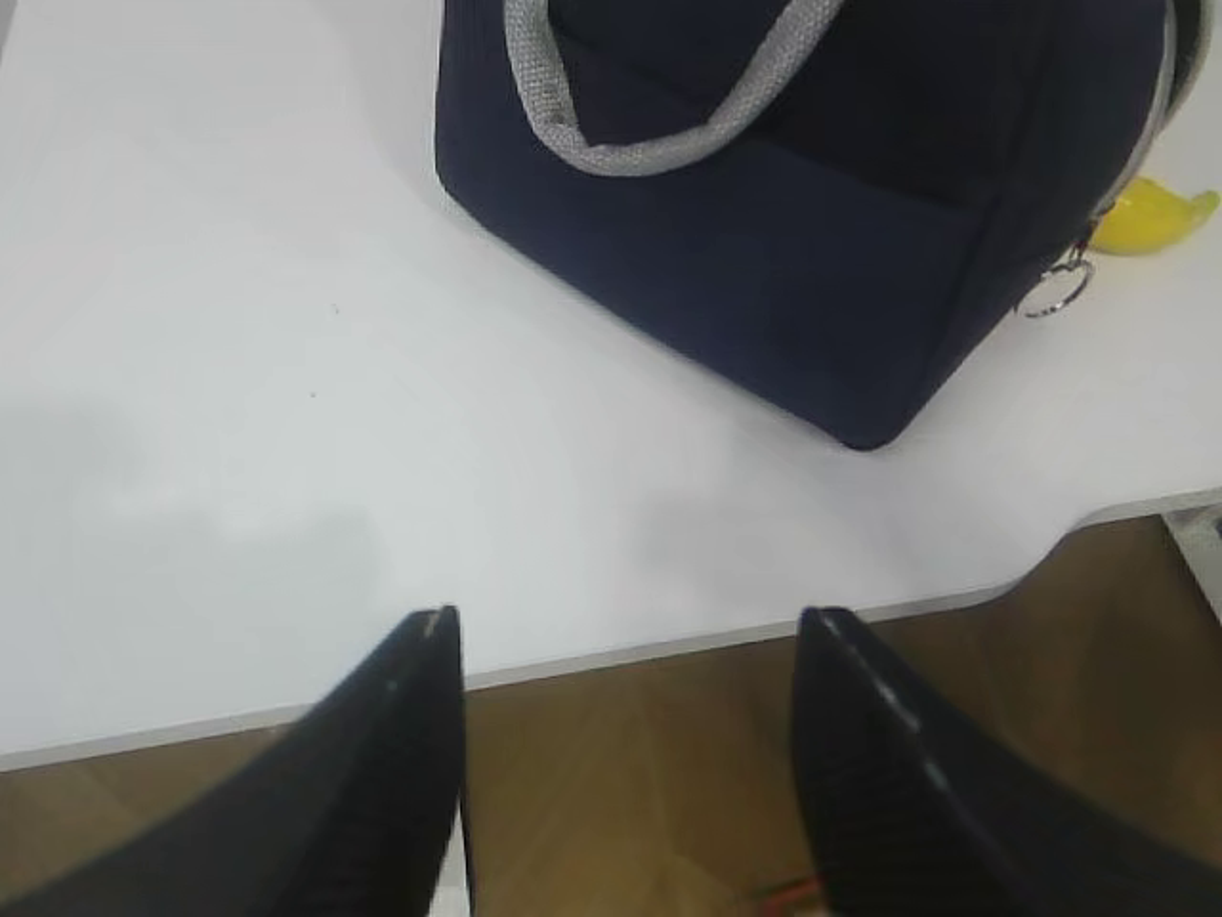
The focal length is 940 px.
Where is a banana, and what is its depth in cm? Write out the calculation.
Location: (1152, 218)
Edge pixels: (1155, 182), (1155, 251)
Apparent size = 251 − 182 = 69 px
Real size ≈ 2.9 cm
Depth = focal length × real size ÷ apparent size = 940 × 2.9 ÷ 69 = 39.5 cm
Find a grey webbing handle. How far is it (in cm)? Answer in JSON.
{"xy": [541, 77], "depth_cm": 29.3}
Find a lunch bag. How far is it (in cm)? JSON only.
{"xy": [812, 191], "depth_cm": 28.7}
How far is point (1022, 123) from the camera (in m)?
0.255
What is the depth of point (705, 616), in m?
0.317
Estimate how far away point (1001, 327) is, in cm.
39.2
